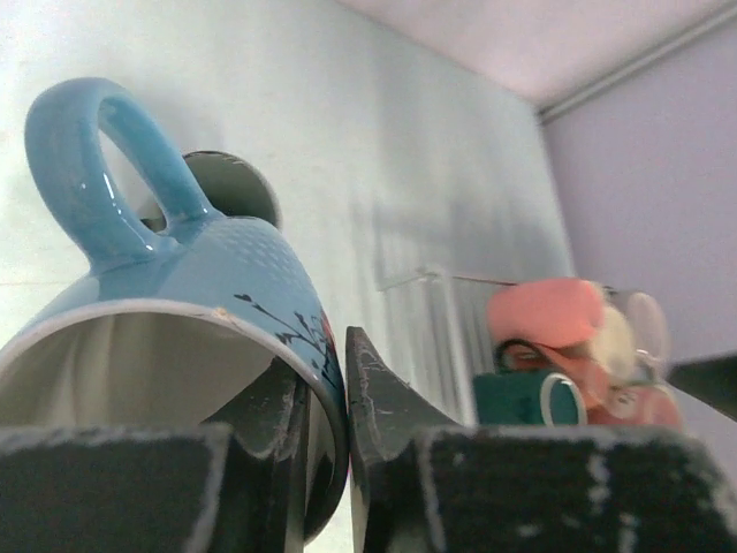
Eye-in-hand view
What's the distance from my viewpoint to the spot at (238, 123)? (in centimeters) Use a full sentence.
The camera is separated from the spot at (238, 123) by 47.9 centimeters.

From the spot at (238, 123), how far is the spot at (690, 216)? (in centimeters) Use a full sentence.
The direct distance between the spot at (238, 123) and the spot at (690, 216) works out to 68.1 centimeters.

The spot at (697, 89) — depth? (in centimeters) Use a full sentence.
The camera is separated from the spot at (697, 89) by 77.6 centimeters.

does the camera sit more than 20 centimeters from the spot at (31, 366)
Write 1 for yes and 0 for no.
0

